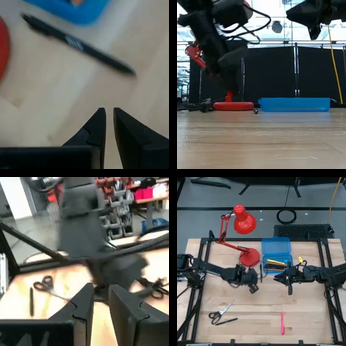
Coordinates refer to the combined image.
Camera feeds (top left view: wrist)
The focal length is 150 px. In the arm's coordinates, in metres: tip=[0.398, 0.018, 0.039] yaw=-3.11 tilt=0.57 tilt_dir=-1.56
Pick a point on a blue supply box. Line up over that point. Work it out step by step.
Blue supply box: pixel (82, 17)
Where the gripper would land: (102, 114)
Offset right in the picture ≈ -0.021 m
Offset up in the picture ≈ 0.101 m
Picture right, in the arm's axes = (cos(yaw), sin(yaw)) = (cos(-3.11), sin(-3.11)) = (-1.000, -0.032)
Picture up, in the arm's axes = (-sin(yaw), cos(yaw)) = (0.032, -1.000)
Move = offset right * picture right + offset up * picture up = -0.021 * (-1.000, -0.032) + 0.101 * (0.032, -1.000) = (0.024, -0.100) m
New position = tip + move = (0.398, 0.018) + (0.024, -0.100) = (0.422, -0.082) m
Distance to move = sqrt(0.024^2 + (-0.100)^2) = 0.103 m
Lined up already (within 0.02 m)? 0.103 >= 0.02, so no
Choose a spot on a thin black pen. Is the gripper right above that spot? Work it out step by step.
Thin black pen: pixel (78, 46)
Where the gripper would land: (102, 114)
Offset right in the picture ≈ -0.027 m
Offset up in the picture ≈ 0.078 m
Picture right, in the arm's axes = (cos(yaw), sin(yaw)) = (cos(-3.11), sin(-3.11)) = (-1.000, -0.032)
Picture up, in the arm's axes = (-sin(yaw), cos(yaw)) = (0.032, -1.000)
Move = offset right * picture right + offset up * picture up = -0.027 * (-1.000, -0.032) + 0.078 * (0.032, -1.000) = (0.029, -0.077) m
New position = tip + move = (0.398, 0.018) + (0.029, -0.077) = (0.427, -0.059) m
Distance to move = sqrt(0.029^2 + (-0.077)^2) = 0.082 m
Lined up (within 0.02 m)? 0.082 >= 0.02, so no
